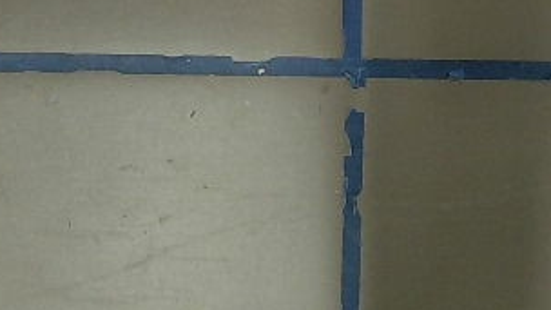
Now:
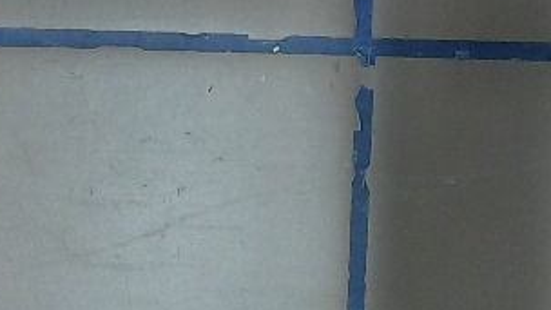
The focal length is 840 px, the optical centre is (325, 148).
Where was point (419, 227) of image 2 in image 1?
[414, 256]
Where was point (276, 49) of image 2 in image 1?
[261, 72]
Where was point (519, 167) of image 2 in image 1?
[517, 192]
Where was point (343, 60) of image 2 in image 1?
[332, 82]
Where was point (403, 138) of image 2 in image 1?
[395, 163]
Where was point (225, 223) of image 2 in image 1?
[210, 254]
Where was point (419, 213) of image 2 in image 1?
[413, 241]
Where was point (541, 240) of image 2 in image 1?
[541, 268]
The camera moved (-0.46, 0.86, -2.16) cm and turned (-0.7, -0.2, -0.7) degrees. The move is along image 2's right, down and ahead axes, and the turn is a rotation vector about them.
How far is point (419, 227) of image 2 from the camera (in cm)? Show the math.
Match in image 1: (414, 256)
Lens distortion: small
Corrected for the turn = (414, 256) rotated by (0.7, 0.2, 0.7) degrees = (416, 247)
Shift in y = 247 − 227 = 20 px
Pixels from centre = 247 − 148 = 99 px
Depth = (focal length × move down − pixels from centre × move ahead) ÷ shift = (840 × 0.86 − 99 × (-2.16)) ÷ 20 = (722.4 − (-213.84)) ÷ 20 = 936.24 ÷ 20 = 46.8 cm
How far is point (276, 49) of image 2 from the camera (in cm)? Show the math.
Match in image 1: (261, 72)
Lens distortion: small
Corrected for the turn = (261, 72) rotated by (0.7, 0.2, 0.7) degrees = (265, 61)
Shift in y = 61 − 49 = 12 px
Pixels from centre = 61 − 148 = -87 px
Depth = (focal length × move down − pixels from centre × move ahead) ÷ shift = (840 × 0.86 − (-87) × (-2.16)) ÷ 12 = (722.4 − 187.92) ÷ 12 = 534.48 ÷ 12 = 44.5 cm
